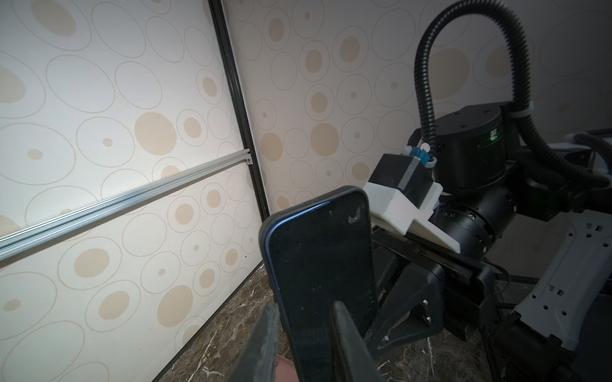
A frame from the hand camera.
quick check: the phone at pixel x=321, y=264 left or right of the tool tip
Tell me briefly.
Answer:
It's right for the phone at pixel x=321, y=264.
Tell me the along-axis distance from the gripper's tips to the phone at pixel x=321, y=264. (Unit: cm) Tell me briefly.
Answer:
Around 3.8 centimeters to go.
